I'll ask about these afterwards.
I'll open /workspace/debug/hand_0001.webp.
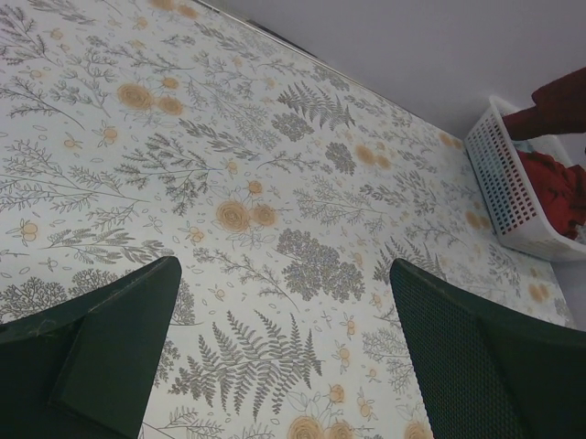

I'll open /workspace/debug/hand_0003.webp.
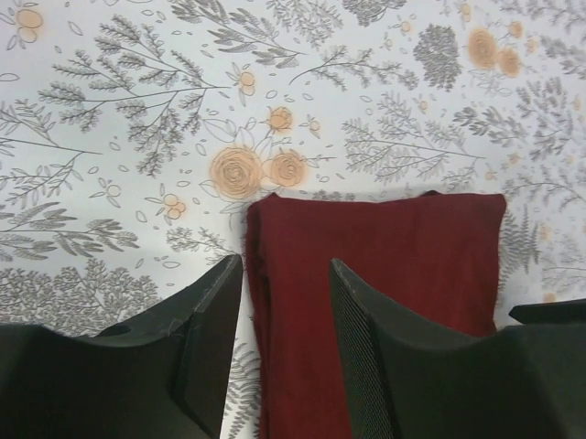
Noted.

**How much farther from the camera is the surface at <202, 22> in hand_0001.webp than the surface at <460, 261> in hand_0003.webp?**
8.8 in

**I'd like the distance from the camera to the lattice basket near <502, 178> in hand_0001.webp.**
approx. 27.1 in

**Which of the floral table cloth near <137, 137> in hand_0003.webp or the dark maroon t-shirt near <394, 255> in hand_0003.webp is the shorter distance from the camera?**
the floral table cloth

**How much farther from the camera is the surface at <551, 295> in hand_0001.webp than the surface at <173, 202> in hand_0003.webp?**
17.7 in

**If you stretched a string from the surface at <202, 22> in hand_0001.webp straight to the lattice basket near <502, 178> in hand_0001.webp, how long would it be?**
approx. 23.8 in

